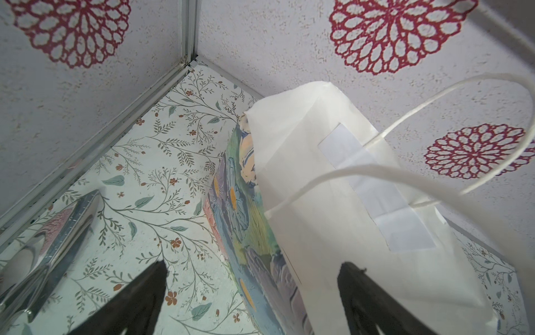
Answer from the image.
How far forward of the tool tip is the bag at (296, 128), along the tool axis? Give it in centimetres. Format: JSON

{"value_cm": 17.3}

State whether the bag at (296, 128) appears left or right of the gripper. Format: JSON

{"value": "right"}

